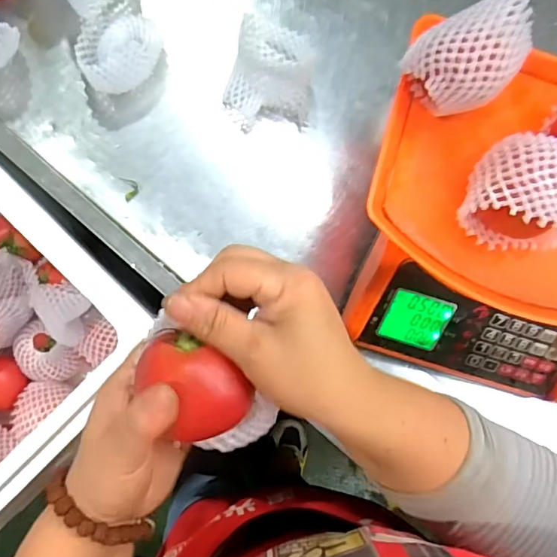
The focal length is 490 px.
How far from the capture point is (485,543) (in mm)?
279

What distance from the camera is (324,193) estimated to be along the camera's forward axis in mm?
523

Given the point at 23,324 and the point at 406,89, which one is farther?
the point at 23,324

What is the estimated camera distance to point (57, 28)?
1.691 feet

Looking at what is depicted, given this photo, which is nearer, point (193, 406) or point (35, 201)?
point (193, 406)

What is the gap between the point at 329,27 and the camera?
1.805 feet

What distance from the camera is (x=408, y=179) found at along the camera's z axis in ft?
1.345

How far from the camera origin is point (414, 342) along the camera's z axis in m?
0.472

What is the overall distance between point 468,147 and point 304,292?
0.247 m

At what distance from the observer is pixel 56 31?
1.690ft

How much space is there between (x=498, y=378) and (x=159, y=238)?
14.39 inches

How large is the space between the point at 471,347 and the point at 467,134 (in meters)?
0.194

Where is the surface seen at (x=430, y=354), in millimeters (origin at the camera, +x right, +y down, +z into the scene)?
(148, 75, 475)

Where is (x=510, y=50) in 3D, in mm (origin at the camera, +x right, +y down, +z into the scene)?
(164, -161, 356)

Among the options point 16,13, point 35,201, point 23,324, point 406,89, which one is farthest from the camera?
point 23,324

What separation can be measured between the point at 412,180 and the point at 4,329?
19.25 inches

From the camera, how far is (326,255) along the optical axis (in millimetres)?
511

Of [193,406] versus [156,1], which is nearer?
[193,406]

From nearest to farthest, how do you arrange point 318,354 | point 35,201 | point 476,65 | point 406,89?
point 318,354 → point 476,65 → point 406,89 → point 35,201

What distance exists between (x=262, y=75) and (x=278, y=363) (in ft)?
1.148

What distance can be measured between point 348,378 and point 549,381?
322 millimetres

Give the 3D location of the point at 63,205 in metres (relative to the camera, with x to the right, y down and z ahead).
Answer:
(-0.206, -0.070, 0.468)

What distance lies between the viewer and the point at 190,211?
0.505 m
